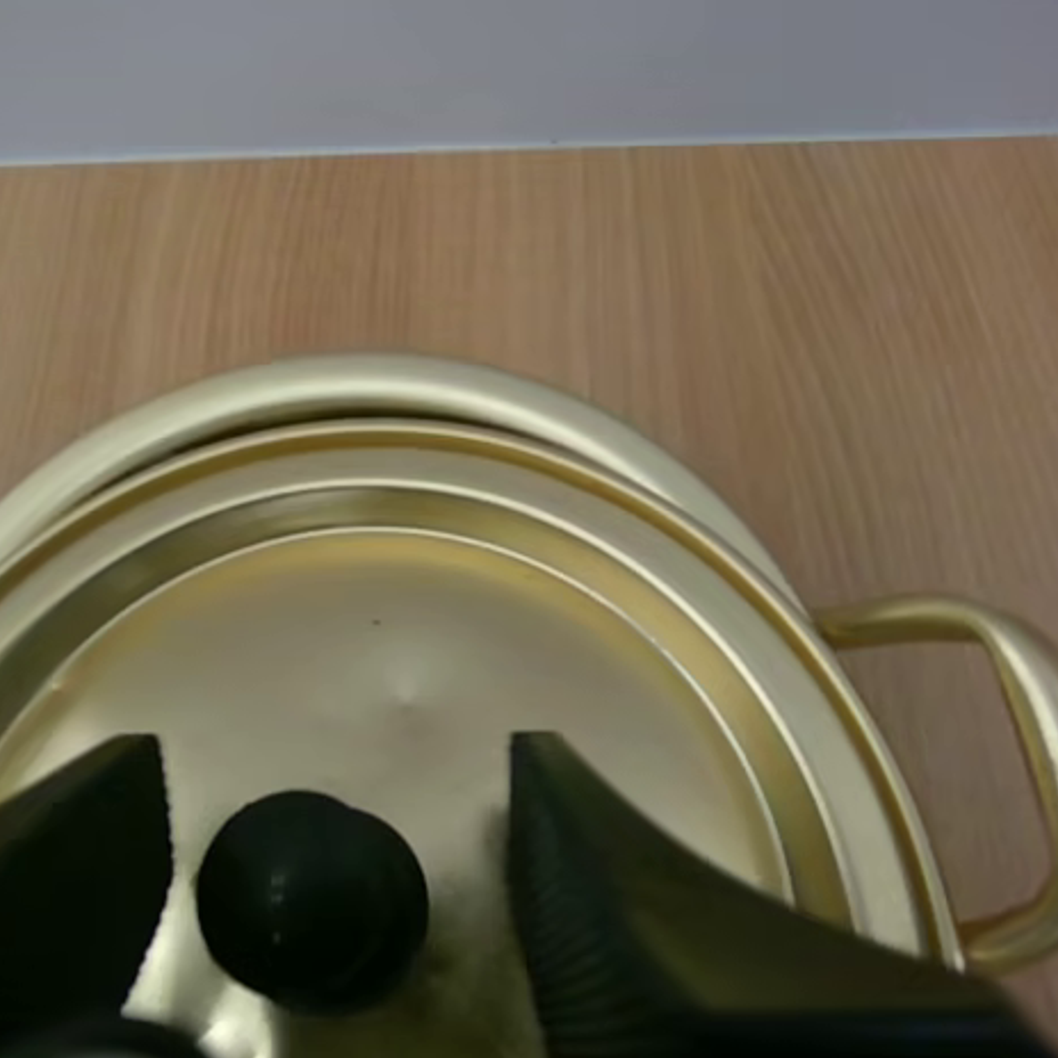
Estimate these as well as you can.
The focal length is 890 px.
Query: please estimate depth for the gold ridged lid
[meters]
Result: about 0.137 metres
Query: Could a parallel gripper set to 0.04 metres close around the round black knob? Answer yes or no.
Result: yes
Query: distance from the round black knob at [308, 897] to the gold ridged lid at [397, 603], in meters?
Result: about 0.050 metres
